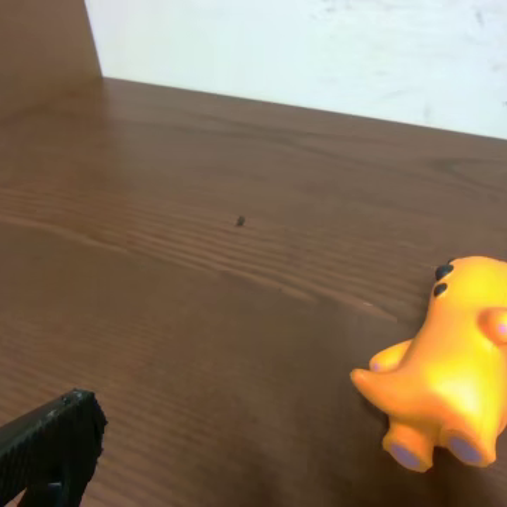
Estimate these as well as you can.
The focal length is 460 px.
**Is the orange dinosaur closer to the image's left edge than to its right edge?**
no

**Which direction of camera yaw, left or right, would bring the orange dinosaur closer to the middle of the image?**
right

